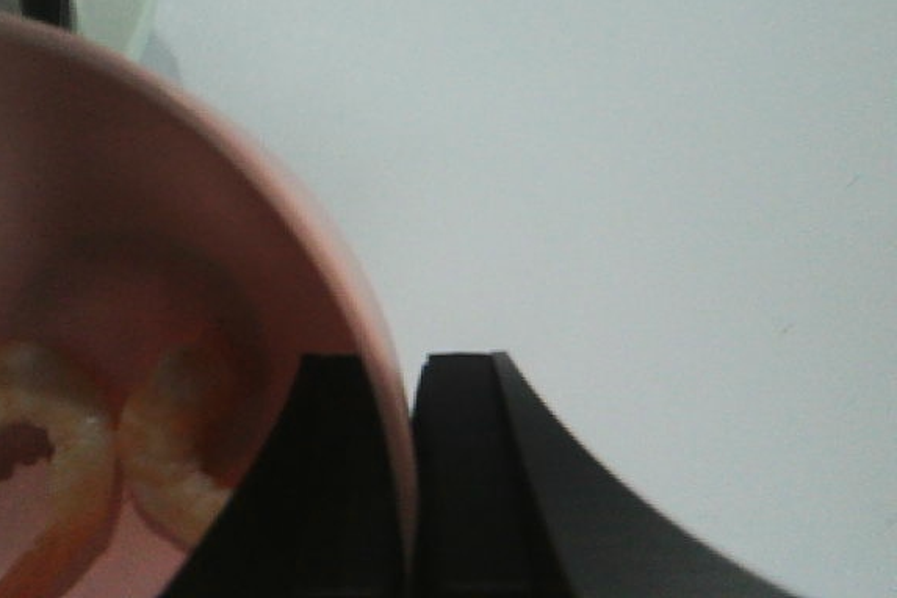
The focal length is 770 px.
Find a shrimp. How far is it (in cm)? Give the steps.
Position in the image: (171, 414)
Endpoints: (171, 535), (179, 349)
Apparent size = √((179 - 171)² + (535 - 349)²) = 186 px
Physical size ≈ 3.6 cm
Depth = focal length · physical size / apparent size = 770 · 3.6 / 186 = 14.9 cm
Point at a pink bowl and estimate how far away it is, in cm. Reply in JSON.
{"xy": [80, 210], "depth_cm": 15.0}
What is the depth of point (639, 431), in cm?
35.4
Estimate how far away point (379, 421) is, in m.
0.092
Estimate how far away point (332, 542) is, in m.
0.073
